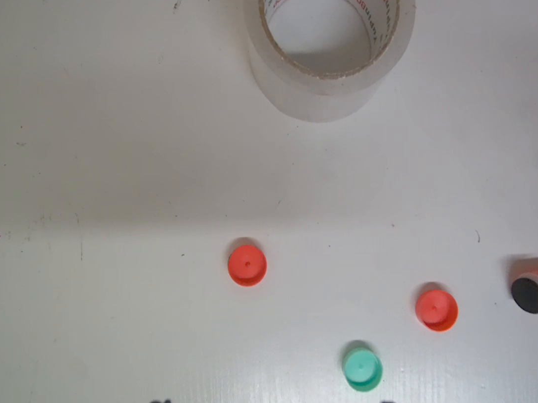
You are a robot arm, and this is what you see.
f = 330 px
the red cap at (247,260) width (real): 3 centimeters
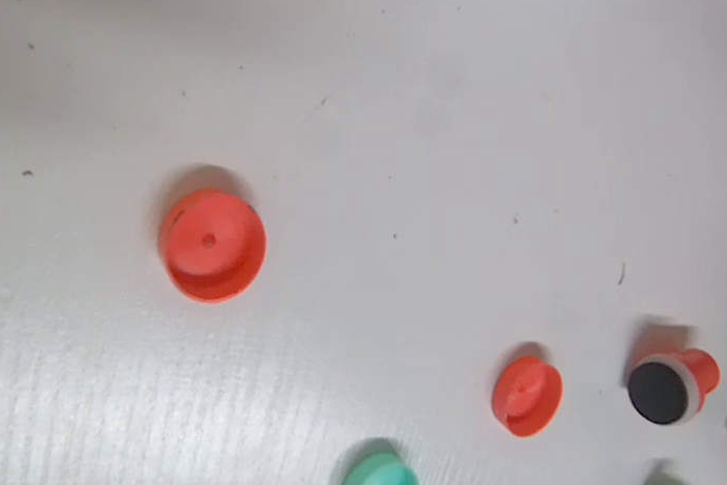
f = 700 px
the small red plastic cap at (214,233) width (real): 3 centimeters
